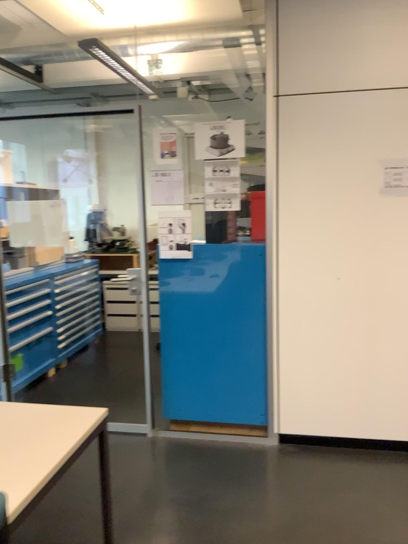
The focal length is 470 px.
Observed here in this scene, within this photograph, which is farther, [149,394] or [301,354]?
[149,394]

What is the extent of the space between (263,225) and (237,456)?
4.52 feet

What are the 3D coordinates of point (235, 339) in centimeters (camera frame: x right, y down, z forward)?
(20, 42, 294)

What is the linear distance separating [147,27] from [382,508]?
429cm

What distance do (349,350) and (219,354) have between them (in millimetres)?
788

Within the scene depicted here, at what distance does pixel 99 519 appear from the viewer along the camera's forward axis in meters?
2.25

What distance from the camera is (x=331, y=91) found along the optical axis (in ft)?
8.53

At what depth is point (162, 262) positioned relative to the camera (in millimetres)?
2957

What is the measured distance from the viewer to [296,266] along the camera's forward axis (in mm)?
2785

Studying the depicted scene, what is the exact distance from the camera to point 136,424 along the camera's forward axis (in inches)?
125

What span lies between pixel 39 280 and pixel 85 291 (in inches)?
40.0

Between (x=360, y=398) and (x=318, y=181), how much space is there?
1318 millimetres

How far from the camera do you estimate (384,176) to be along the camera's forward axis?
261 centimetres

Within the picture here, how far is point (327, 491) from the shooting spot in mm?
2431

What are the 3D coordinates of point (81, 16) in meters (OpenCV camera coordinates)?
(-1.08, -2.26, 4.14)

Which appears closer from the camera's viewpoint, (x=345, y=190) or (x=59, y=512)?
(x=59, y=512)

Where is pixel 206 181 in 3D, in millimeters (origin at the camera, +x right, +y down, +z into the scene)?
(17, -542, 2798)

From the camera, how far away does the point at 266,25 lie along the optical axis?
8.58ft

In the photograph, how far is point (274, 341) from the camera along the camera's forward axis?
2866mm

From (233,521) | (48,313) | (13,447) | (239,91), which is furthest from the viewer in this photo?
(48,313)

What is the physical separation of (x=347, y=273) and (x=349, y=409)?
832 mm

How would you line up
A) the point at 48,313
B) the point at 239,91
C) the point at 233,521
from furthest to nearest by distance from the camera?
the point at 48,313, the point at 239,91, the point at 233,521

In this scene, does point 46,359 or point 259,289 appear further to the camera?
point 46,359
